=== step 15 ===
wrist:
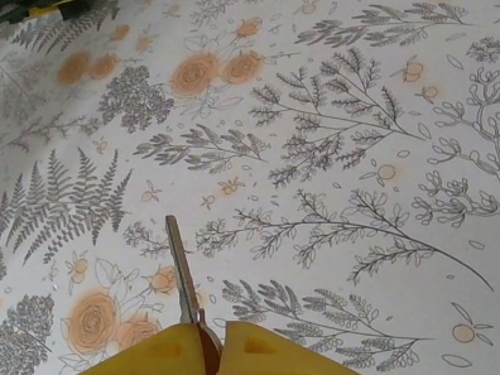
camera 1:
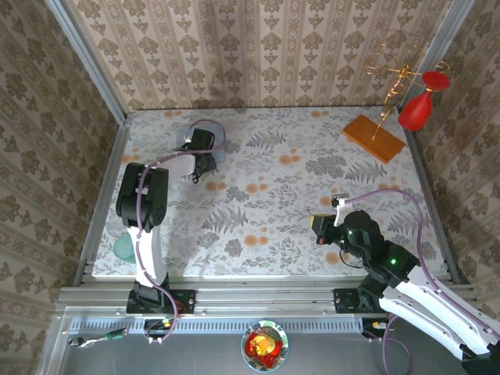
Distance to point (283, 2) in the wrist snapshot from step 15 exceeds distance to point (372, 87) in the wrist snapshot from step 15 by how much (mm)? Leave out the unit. 67
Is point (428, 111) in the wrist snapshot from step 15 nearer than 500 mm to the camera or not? Yes
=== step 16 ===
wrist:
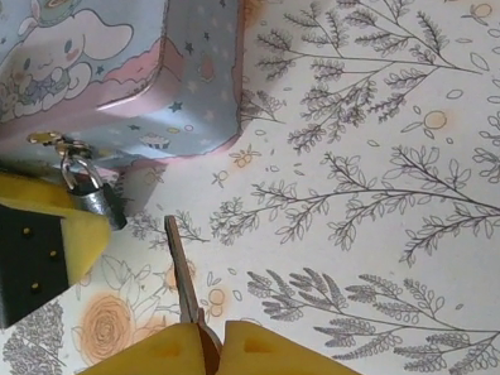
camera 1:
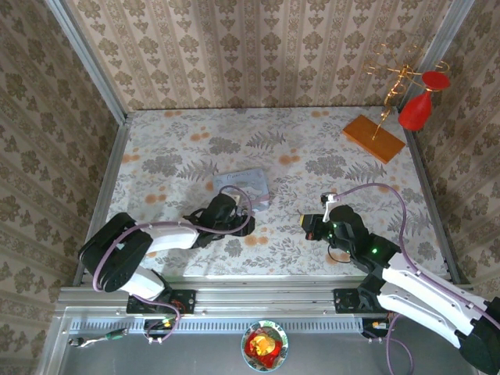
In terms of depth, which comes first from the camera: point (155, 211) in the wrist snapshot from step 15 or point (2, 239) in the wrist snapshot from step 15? point (155, 211) in the wrist snapshot from step 15
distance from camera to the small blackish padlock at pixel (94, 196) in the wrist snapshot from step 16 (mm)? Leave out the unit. 272
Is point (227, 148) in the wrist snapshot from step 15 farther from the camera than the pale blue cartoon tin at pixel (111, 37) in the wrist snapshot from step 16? Yes
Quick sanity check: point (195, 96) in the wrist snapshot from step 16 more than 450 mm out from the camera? No
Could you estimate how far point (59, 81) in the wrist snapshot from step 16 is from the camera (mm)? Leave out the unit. 242
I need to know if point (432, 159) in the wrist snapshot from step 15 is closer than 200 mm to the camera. No
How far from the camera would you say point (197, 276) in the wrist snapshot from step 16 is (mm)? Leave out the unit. 256
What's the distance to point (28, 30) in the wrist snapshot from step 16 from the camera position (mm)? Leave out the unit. 274
